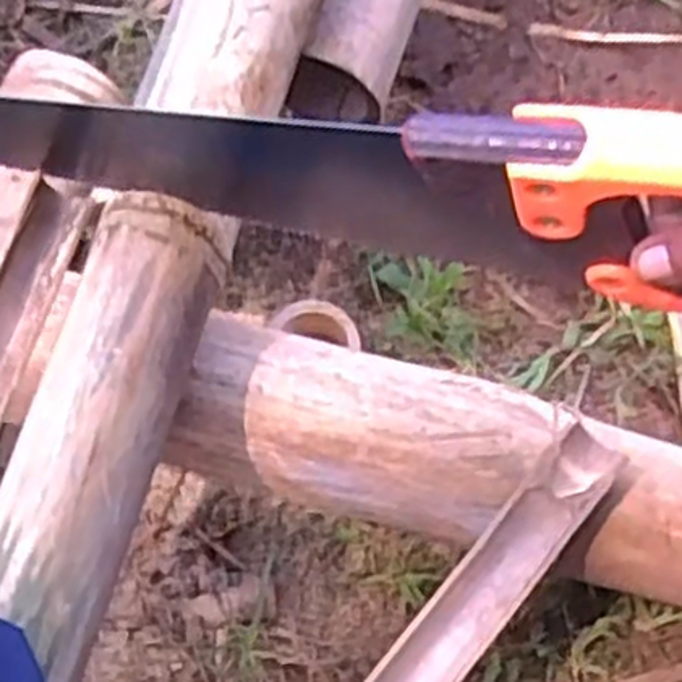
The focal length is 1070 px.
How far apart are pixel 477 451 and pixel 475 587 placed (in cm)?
7.2

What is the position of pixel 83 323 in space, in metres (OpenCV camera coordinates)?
(-0.120, -0.008, 0.497)

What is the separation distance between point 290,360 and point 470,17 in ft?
1.28

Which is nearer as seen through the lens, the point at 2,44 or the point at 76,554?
the point at 76,554

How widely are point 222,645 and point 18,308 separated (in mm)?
249

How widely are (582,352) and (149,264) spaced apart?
1.118 ft

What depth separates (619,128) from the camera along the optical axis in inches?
15.31

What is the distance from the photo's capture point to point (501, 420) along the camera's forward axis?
0.58m

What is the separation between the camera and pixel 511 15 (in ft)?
2.77

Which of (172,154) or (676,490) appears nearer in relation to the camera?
(172,154)

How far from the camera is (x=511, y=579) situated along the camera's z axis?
548 millimetres

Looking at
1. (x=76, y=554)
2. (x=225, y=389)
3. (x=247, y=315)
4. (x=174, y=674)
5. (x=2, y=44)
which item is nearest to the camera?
(x=76, y=554)

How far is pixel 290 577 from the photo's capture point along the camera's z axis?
66.8 centimetres

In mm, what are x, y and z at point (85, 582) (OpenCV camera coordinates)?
(-113, 107, 462)

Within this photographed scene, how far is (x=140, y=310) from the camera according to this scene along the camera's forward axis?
0.50 metres

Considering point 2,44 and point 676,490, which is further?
point 2,44

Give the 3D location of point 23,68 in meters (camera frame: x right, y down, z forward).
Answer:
(-0.209, -0.178, 0.712)

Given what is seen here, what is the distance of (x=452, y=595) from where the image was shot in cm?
55.1

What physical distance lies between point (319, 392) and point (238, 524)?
15.0 cm

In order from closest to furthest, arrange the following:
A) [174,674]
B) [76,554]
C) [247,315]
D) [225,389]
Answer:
[76,554] → [225,389] → [174,674] → [247,315]

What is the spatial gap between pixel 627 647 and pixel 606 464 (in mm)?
173

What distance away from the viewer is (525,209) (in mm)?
421

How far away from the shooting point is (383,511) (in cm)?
58.2
